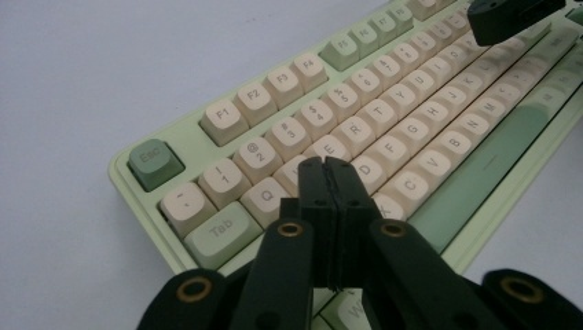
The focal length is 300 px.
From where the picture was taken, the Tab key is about 4.7 inches away.
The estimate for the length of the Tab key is 1.1 inches.
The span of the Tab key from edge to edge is 0.7 inches.
